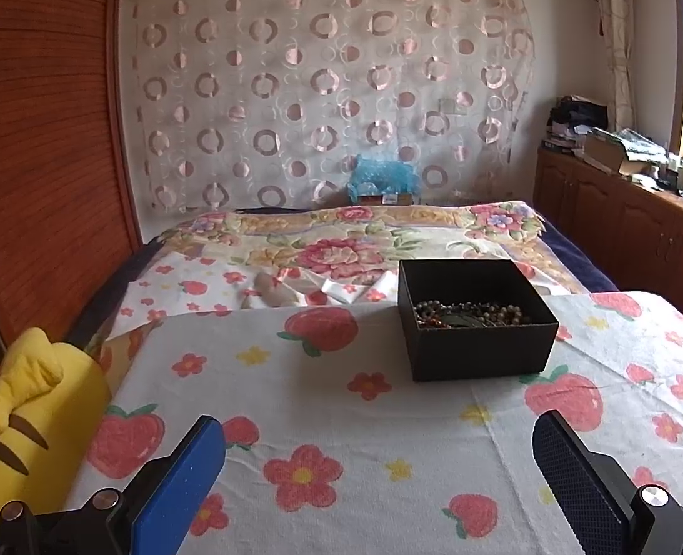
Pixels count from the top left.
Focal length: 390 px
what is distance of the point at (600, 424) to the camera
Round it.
25 centimeters
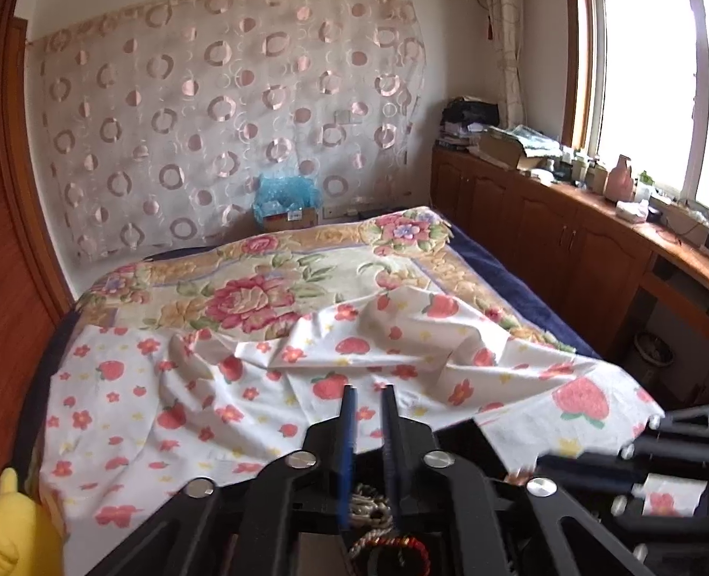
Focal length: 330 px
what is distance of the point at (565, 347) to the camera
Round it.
75 centimeters
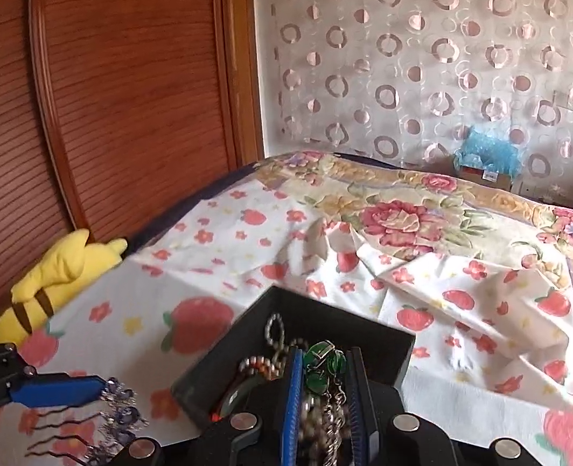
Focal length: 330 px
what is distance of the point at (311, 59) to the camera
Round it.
189 centimeters
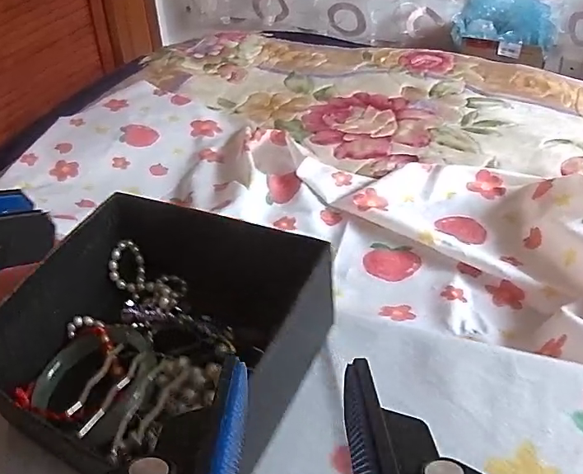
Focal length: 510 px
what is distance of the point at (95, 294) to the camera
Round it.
26 centimeters
